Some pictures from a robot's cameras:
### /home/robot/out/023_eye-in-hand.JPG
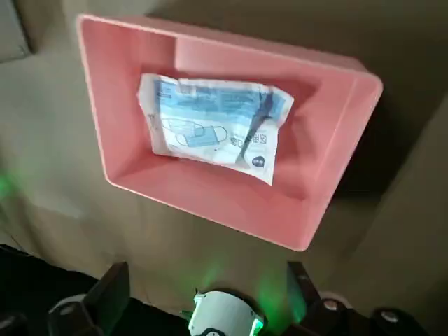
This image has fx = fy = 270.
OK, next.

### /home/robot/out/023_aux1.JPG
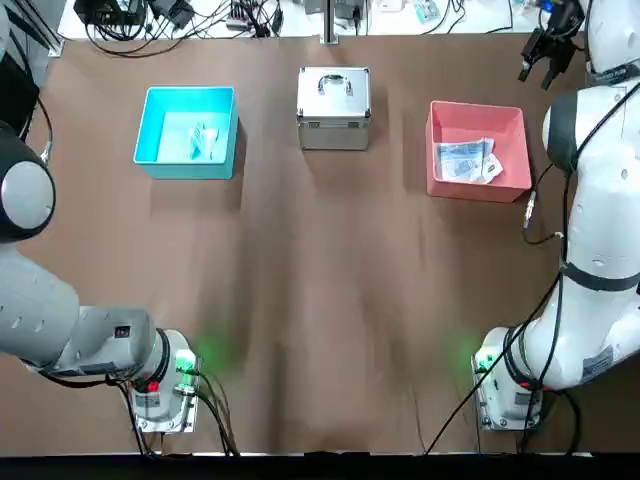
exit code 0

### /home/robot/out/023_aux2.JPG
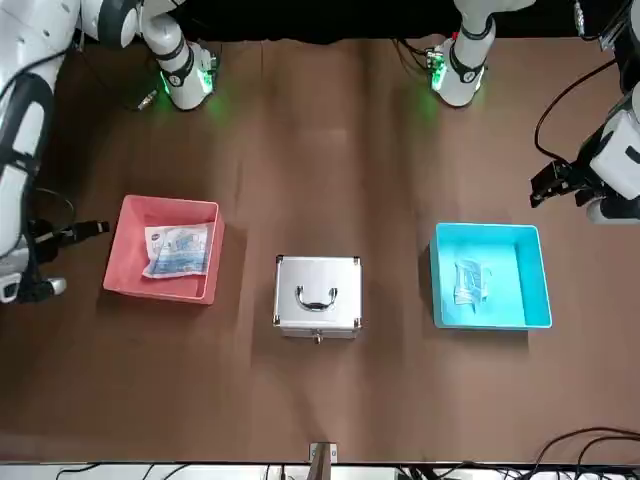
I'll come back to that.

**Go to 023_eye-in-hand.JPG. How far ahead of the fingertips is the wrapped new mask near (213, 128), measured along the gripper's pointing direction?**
~25.6 cm

